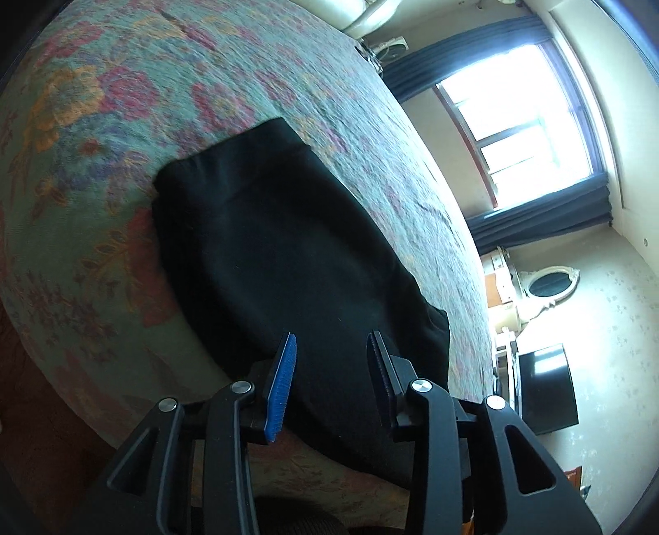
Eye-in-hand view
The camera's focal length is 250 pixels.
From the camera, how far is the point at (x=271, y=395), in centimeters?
7.3 centimeters from the camera.
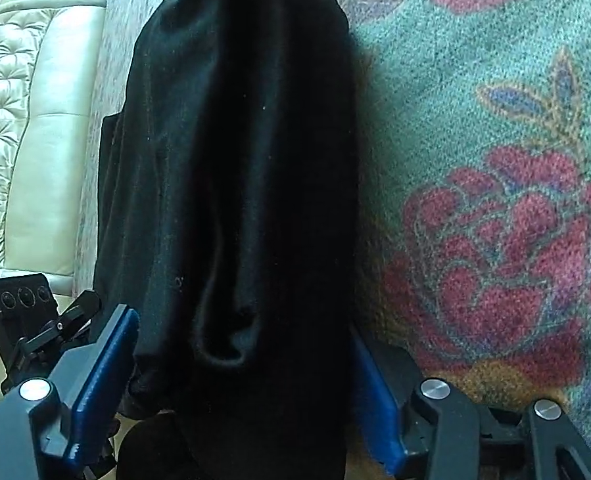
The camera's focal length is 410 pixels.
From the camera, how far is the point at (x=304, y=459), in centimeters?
11.4 centimeters from the camera.
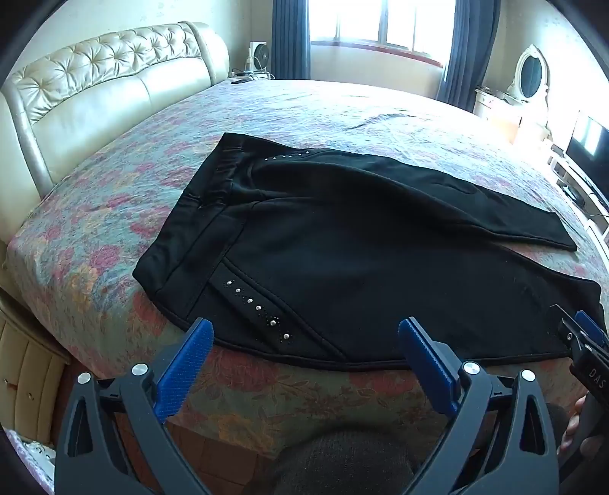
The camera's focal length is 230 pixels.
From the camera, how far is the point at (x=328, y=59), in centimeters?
227.0 centimeters from the camera.
